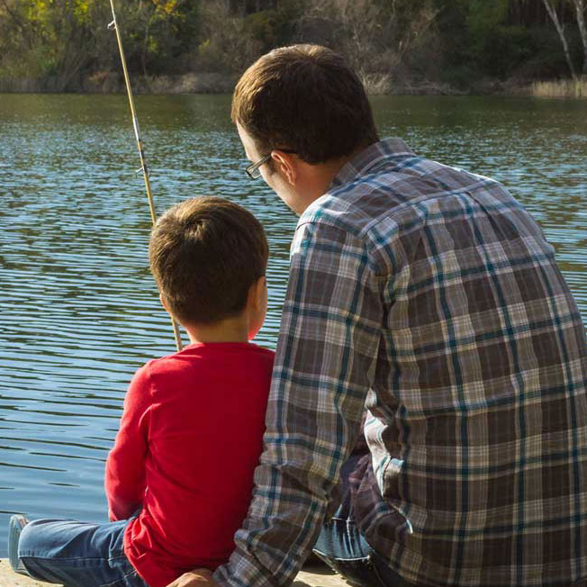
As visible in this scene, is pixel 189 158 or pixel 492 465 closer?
pixel 492 465

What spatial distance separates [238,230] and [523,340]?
49cm

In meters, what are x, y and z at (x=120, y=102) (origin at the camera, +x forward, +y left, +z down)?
(56.35, 4.79, -5.28)

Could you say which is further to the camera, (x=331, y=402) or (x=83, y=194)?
(x=83, y=194)

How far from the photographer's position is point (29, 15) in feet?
246

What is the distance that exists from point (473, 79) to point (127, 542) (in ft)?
214

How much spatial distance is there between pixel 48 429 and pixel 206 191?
48.9 feet

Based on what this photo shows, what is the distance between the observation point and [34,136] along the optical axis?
3476 cm

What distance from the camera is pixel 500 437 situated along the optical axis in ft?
10.4

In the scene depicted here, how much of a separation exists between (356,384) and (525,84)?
6366cm

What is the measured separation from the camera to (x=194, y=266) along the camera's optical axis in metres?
3.25

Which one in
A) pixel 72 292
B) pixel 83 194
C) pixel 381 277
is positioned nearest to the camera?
pixel 381 277

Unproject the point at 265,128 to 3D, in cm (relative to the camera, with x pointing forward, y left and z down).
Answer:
(331, 5, -27)

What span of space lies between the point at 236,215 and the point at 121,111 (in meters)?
45.8

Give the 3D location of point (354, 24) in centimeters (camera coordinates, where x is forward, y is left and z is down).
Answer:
(6931, -206, -912)

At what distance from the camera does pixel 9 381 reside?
29.1 feet

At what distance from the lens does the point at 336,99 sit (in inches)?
128

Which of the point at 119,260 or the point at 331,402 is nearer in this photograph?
the point at 331,402

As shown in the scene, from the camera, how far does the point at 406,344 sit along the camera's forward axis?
3137 mm

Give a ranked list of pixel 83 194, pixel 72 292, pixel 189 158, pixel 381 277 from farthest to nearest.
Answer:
pixel 189 158 > pixel 83 194 > pixel 72 292 > pixel 381 277

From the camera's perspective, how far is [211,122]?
4128 cm

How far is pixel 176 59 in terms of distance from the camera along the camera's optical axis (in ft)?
241

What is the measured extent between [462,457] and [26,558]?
88 centimetres
